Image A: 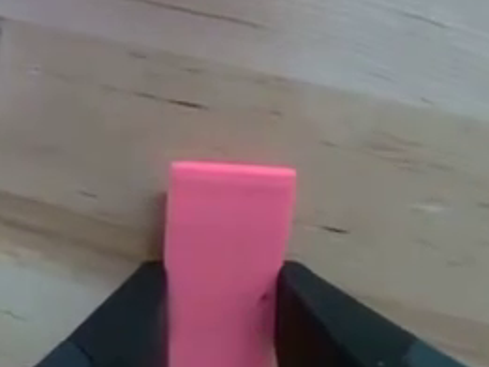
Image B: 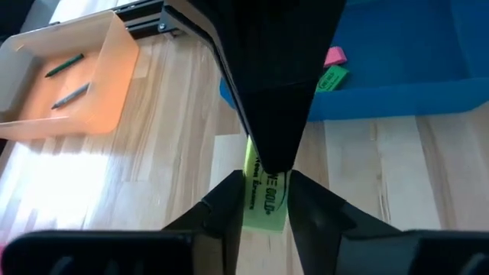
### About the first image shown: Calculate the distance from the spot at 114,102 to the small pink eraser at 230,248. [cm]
2.8 cm

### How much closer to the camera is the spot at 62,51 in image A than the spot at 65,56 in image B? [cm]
40.1 cm

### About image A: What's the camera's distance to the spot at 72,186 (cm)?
9.2 cm

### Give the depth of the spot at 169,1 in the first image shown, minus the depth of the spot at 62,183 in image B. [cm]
-28.3 cm

